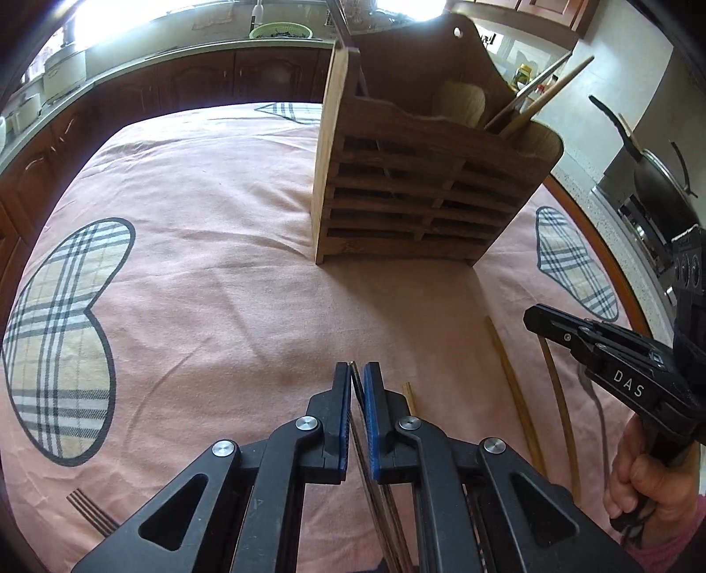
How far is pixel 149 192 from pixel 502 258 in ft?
1.160

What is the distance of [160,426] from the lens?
0.106 metres

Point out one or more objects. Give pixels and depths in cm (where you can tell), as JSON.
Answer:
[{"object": "dark metal chopstick", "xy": [374, 495], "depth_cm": 11.7}, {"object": "desk", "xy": [212, 246], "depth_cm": 17.2}, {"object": "pale wooden chopstick", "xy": [407, 394]}]

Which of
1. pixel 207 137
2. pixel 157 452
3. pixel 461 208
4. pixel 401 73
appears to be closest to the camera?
pixel 157 452

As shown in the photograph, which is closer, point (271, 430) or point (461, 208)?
point (271, 430)

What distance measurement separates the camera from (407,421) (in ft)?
0.245

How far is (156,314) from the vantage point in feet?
0.448

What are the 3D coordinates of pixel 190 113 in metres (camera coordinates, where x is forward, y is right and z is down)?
(0.284, -0.260, -0.294)

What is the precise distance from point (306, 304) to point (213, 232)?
0.094 metres

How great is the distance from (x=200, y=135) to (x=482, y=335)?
14.79 inches

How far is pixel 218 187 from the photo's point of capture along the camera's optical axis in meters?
0.204

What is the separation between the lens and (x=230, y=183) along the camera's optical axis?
209 millimetres

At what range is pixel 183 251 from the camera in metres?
0.164

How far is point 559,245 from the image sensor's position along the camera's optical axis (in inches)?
11.53

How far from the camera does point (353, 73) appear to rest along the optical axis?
0.082 metres

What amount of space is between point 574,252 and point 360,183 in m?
0.350

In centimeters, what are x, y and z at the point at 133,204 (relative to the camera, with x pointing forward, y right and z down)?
(17.6, -20.8, -9.1)

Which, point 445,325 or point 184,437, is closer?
point 184,437
